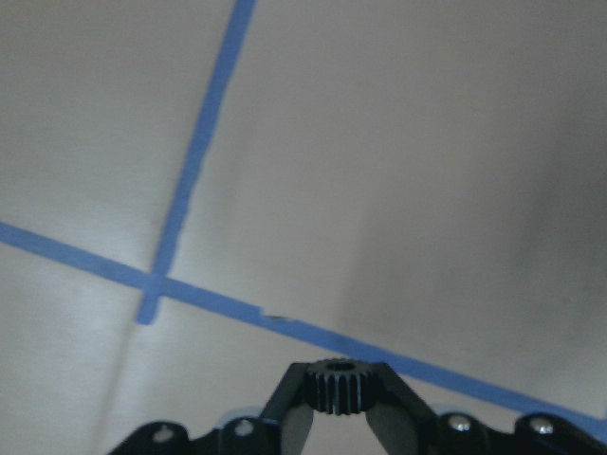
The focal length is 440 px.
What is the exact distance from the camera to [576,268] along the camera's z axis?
22.6 cm

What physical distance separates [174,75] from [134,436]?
17.3cm

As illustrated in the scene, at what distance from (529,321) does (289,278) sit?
125mm

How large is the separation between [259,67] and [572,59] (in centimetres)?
15.7

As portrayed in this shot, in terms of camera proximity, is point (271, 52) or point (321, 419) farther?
point (271, 52)

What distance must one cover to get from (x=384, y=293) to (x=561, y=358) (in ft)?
0.323

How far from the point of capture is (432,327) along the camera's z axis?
22.6cm

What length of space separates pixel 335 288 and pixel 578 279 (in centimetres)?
12.5

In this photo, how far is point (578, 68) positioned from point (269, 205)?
0.170 metres

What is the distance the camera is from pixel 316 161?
221mm

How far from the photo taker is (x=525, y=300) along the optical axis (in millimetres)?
226

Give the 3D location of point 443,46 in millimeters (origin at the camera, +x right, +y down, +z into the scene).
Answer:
(69, -90, 220)

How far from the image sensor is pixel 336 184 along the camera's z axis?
222mm

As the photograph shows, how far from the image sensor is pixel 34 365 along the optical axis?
8.80 inches

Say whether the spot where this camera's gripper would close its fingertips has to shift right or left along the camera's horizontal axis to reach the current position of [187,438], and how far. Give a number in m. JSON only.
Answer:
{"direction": "left", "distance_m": 0.039}

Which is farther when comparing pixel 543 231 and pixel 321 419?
pixel 543 231

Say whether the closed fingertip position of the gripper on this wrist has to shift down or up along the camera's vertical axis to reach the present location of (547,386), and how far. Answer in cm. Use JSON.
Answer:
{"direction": "down", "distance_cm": 2.5}

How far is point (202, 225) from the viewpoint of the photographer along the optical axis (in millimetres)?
221

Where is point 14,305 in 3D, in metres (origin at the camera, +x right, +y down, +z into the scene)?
(-0.147, 0.040, 0.222)

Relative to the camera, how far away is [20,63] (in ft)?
0.711

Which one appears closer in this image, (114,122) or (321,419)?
(321,419)

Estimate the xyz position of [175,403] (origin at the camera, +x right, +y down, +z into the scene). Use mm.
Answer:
(-66, 90, 226)

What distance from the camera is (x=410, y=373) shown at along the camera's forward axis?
0.227 meters

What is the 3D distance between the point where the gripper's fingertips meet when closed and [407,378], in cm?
8.1

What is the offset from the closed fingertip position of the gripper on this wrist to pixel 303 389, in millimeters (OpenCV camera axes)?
(-12, -9, -27)
